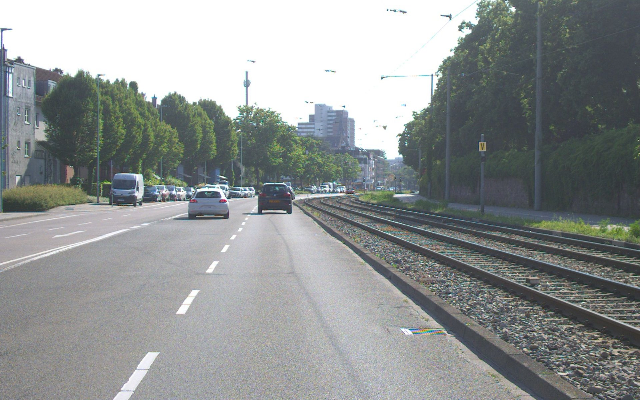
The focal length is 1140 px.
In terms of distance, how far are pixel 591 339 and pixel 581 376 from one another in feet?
9.12

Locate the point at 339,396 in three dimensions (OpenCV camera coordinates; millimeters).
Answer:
(156, 1443, 8285)

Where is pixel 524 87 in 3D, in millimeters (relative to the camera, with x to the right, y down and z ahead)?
(12384, -6469, 68365)

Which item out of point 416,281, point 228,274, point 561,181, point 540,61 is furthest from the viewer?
point 540,61

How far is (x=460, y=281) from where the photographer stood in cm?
1800

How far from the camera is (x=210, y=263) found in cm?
2154

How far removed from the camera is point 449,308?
1322cm

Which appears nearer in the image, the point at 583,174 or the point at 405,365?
the point at 405,365

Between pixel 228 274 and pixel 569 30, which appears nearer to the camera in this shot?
pixel 228 274

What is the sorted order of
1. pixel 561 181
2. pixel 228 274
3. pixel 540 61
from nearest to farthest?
pixel 228 274, pixel 561 181, pixel 540 61

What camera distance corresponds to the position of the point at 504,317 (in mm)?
12781

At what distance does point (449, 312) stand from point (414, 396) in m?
4.75

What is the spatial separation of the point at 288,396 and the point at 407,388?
36.7 inches

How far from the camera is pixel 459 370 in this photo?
9.53 metres

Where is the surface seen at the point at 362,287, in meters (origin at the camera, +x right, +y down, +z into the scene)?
(0.66, 1.35, 16.96)

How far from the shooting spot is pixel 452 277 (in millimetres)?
18298

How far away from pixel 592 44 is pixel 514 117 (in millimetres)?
21769

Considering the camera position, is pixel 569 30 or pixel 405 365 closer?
pixel 405 365

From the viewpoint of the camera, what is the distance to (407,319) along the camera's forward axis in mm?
13058

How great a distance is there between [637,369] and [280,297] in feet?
21.6

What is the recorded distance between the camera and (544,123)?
69.7 meters

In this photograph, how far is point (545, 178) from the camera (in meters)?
59.3

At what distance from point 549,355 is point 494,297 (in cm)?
564
